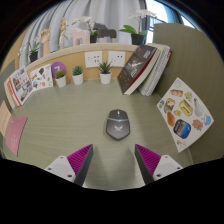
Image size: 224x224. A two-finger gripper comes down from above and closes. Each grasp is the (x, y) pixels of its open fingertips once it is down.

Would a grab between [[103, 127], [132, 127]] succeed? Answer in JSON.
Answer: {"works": true}

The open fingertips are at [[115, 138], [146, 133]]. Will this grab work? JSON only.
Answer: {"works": false, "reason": "finger_hits_object"}

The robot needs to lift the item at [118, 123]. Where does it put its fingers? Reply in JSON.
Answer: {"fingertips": [[103, 123], [132, 126]]}

